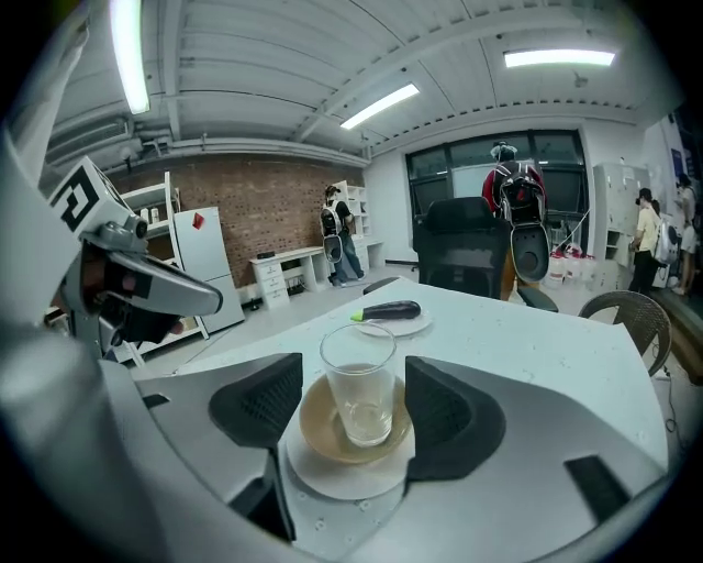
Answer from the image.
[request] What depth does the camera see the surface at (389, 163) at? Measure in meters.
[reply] 3.311 m from the camera.
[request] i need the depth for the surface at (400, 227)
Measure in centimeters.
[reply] About 355.4 cm.
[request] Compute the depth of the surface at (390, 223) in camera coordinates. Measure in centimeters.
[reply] 369.7 cm.
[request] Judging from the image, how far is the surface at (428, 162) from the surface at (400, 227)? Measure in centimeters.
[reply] That's roughly 156.1 cm.
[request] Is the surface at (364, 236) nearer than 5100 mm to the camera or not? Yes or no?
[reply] Yes.
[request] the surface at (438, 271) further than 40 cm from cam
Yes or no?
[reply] Yes.
